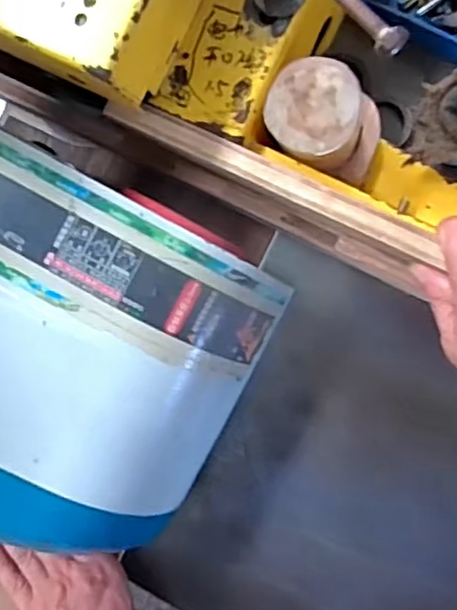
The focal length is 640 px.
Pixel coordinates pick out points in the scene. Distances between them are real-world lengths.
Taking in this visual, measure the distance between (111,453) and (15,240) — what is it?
150mm

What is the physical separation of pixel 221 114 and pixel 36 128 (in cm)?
24.0

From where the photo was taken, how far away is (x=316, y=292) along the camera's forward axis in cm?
53.2

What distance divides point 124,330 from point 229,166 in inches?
4.90

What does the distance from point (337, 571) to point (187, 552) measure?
0.124 metres

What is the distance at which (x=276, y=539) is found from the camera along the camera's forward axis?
1.796ft

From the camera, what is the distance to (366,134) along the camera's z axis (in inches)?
18.27

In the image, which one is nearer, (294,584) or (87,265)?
(87,265)

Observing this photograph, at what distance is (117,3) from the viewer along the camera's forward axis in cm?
33.9

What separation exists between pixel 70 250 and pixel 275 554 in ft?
1.008

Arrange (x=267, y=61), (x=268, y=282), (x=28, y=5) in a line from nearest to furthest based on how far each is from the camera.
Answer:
(x=28, y=5)
(x=267, y=61)
(x=268, y=282)

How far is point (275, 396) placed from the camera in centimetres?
55.0

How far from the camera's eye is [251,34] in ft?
1.325

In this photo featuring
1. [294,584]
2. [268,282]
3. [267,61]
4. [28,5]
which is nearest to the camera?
[28,5]

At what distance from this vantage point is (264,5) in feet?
1.316

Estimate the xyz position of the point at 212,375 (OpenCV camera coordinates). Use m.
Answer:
(-0.010, 0.047, 0.444)

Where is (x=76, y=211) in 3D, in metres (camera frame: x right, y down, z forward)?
(-0.098, -0.060, 0.412)

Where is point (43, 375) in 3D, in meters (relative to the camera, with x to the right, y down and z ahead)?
(-0.115, 0.043, 0.413)

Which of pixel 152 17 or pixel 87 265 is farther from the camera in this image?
pixel 87 265

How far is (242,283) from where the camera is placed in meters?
0.428

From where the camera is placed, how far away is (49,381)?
414 millimetres

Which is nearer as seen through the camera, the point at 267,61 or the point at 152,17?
the point at 152,17

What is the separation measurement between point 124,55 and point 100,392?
0.207 metres
